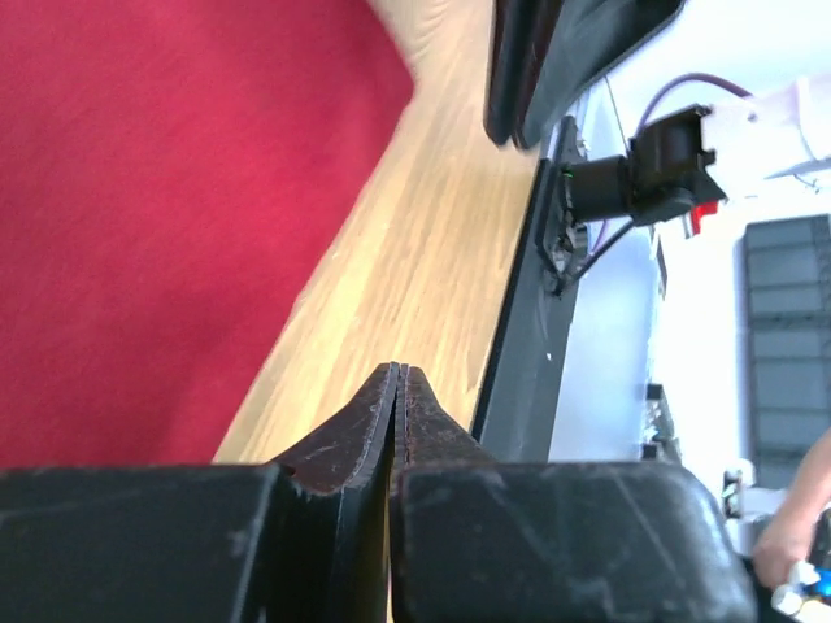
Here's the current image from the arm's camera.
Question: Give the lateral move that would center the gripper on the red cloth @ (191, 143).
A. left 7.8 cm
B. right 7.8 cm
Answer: A. left 7.8 cm

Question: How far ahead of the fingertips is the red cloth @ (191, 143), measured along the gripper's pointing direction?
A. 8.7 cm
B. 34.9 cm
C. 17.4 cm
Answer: A. 8.7 cm

